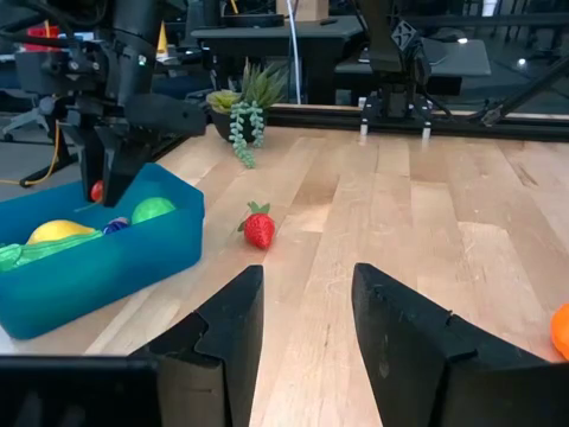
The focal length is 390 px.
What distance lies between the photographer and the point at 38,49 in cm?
30.1

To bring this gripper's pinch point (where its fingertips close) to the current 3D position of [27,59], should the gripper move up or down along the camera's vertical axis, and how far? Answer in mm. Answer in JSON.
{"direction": "up", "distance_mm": 141}

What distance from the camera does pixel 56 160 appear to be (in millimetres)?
2652

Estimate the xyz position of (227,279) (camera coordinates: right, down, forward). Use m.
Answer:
(-0.052, 0.059, 0.341)

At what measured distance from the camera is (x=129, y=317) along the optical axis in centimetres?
29.7

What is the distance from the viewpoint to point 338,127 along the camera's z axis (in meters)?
0.72

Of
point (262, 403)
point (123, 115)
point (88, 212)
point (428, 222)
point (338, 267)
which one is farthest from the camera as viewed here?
point (428, 222)

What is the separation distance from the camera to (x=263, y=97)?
626 millimetres

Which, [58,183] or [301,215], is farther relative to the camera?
[58,183]

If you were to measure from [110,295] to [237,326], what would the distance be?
0.28 meters

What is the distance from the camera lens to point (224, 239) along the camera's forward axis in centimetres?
39.9

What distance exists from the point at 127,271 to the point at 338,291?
0.18m

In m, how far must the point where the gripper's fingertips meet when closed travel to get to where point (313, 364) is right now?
0.17

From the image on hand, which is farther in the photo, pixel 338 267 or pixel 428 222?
pixel 428 222

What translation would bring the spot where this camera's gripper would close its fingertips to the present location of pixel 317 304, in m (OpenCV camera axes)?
(0.020, 0.053, 0.203)

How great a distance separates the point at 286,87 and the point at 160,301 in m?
0.81

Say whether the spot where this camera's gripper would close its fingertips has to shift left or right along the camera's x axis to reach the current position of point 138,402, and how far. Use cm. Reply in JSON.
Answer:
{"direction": "left", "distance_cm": 1.9}

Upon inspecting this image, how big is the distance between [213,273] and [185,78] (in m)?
2.78

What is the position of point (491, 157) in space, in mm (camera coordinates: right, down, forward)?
(309, -84, 584)

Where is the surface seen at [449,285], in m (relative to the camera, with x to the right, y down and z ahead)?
(0.140, 0.061, 0.331)

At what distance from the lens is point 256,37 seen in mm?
1013

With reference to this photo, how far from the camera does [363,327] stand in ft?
0.31

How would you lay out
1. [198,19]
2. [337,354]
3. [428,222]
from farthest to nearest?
[198,19] → [428,222] → [337,354]

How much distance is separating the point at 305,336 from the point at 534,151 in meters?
0.52

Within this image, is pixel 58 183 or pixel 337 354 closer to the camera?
pixel 337 354

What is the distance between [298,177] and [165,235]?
253 millimetres

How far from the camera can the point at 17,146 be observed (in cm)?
311.3
